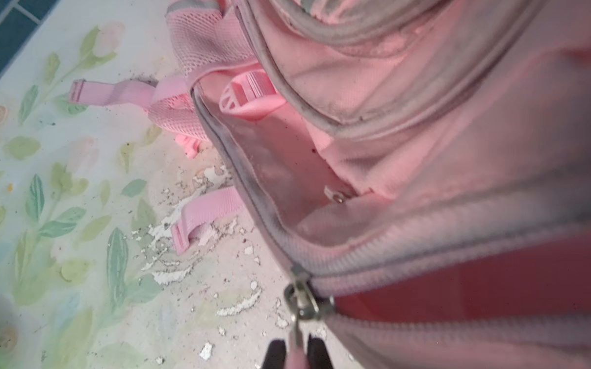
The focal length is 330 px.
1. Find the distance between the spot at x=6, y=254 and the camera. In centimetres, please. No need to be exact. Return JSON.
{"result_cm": 34}
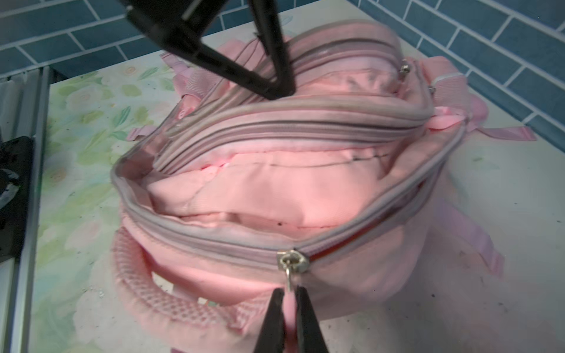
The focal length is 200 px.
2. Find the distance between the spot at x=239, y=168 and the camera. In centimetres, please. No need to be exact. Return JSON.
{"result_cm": 13}
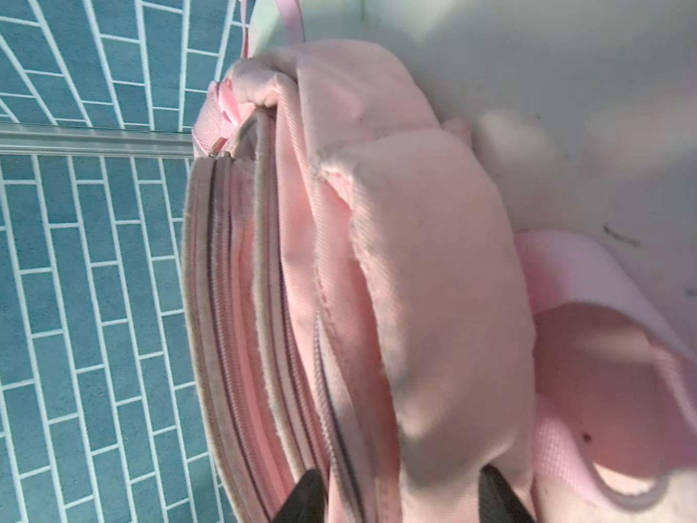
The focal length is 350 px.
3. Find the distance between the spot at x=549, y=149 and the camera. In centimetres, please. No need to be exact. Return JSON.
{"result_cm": 10}
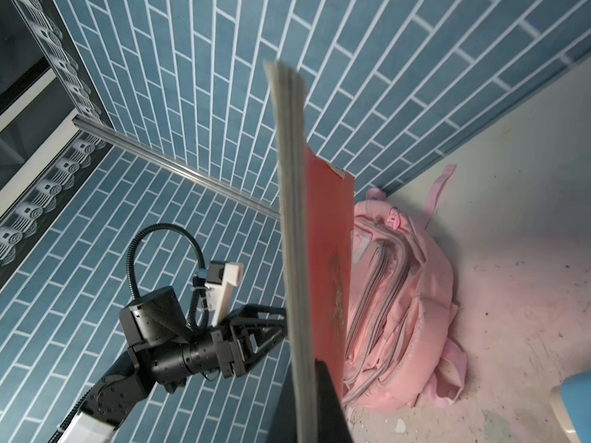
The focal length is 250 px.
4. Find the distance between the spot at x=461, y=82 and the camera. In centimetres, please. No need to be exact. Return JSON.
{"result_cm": 42}
